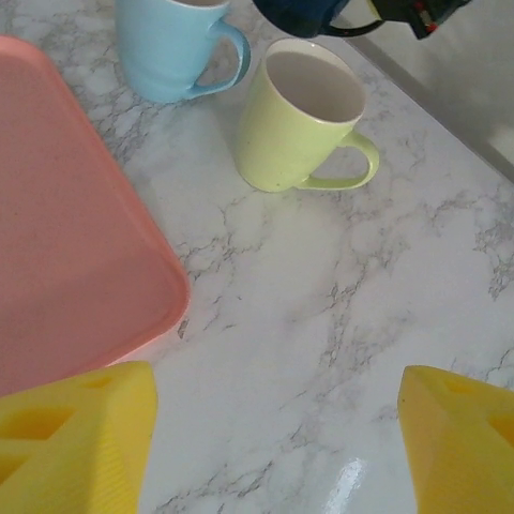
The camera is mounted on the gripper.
(1) If x runs from the photo's left edge rightward, is the handle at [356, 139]'s x minus the light blue mug at [167, 38]'s x positive?
Solution: yes
(2) Passing an item from the spot of the handle to the spot of the light blue mug at [167, 38], which image direction does it move: right or left?
Solution: left
(3) Turn the image a quarter turn counterclockwise. Which of the light blue mug at [167, 38] or the pale yellow-green mug at [291, 139] would then be further left?
Solution: the light blue mug
(4) If the picture were mirrored top-to-bottom, would the pale yellow-green mug at [291, 139] then sit nearer the top edge than the light blue mug at [167, 38]?
Solution: yes
